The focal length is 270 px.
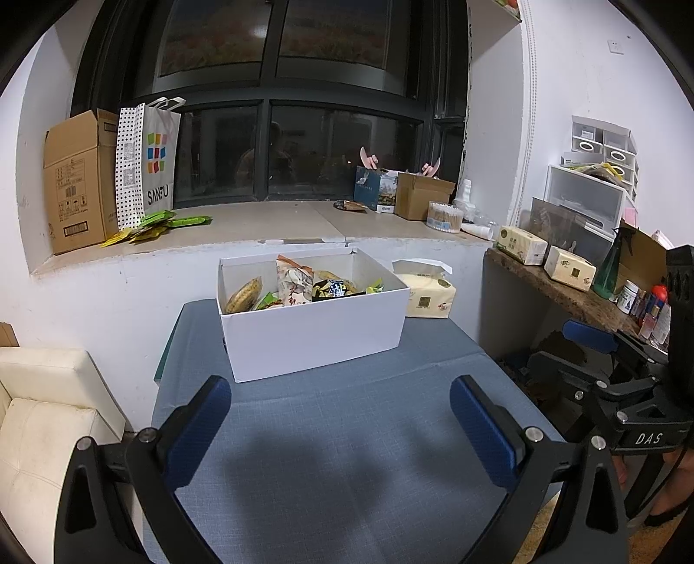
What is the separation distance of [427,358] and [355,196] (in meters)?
0.82

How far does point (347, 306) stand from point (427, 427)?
0.672 ft

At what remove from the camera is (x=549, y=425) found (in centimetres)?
30.6

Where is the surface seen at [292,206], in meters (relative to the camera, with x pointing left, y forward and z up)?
(0.179, 0.901, 0.334)

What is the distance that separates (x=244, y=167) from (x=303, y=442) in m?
1.01

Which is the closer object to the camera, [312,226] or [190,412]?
[190,412]

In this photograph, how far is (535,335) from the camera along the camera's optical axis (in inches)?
45.86

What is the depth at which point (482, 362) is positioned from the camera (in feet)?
1.46

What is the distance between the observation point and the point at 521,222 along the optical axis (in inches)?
28.76

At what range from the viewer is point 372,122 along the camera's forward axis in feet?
3.18

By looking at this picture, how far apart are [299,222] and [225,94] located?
658 mm

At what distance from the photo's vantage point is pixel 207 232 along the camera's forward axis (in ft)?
1.91

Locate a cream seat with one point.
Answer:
[39,425]

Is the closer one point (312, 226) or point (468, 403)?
point (468, 403)

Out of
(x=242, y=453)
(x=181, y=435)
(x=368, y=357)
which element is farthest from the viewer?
(x=368, y=357)

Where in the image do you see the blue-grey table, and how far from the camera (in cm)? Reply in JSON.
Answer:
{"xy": [347, 434], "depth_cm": 30.9}

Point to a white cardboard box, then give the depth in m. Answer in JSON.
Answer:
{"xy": [312, 330], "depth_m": 0.370}

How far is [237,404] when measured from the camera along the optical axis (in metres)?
0.33

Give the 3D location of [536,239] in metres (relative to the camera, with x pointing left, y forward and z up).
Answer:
(-0.560, 0.608, 0.177)

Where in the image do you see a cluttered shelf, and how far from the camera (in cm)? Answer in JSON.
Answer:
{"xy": [564, 286], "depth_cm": 52.9}

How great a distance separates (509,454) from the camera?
6.1 cm
